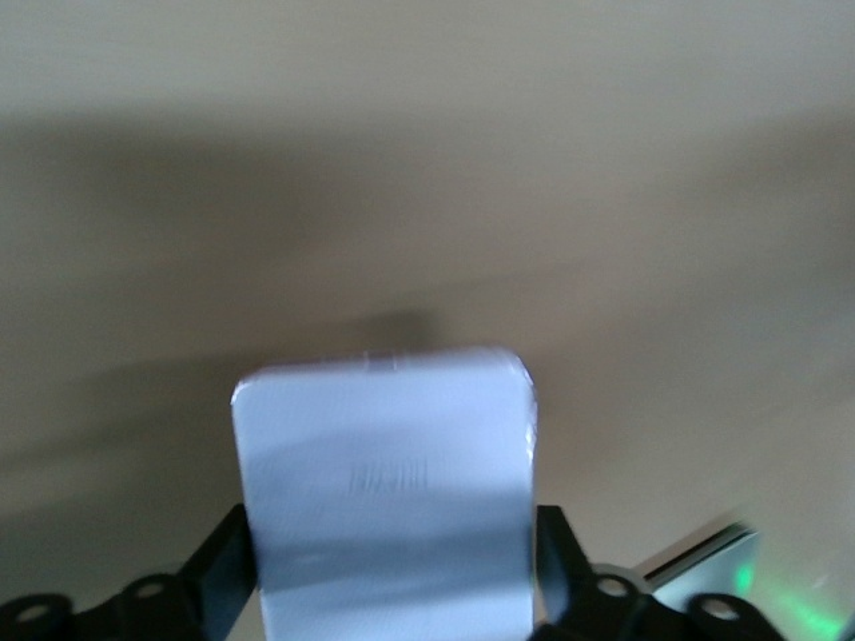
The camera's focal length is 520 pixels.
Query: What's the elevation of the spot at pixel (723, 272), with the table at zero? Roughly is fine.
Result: approx. 0mm
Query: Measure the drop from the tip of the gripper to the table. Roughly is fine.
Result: approx. 52mm
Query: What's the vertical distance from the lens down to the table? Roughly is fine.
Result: approx. 170mm
